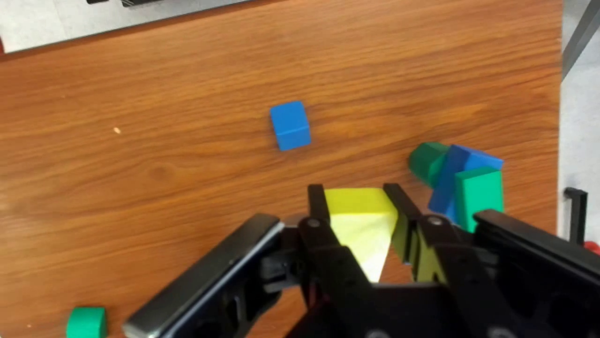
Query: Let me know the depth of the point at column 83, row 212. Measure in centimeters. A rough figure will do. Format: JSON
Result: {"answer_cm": 33}
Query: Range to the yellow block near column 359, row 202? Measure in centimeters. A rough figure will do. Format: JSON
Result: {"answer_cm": 16}
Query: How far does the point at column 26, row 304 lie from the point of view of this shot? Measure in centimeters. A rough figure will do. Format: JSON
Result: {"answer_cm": 36}
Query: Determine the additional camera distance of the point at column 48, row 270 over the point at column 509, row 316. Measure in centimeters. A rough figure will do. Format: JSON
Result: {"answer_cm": 27}
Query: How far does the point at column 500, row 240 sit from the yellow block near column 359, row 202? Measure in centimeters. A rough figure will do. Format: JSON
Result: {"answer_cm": 6}
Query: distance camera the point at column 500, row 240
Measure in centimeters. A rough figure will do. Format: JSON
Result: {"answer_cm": 12}
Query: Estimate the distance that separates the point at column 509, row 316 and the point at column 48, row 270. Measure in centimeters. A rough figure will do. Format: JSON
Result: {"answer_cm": 41}
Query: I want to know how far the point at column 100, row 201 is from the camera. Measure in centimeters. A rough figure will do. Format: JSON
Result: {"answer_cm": 33}
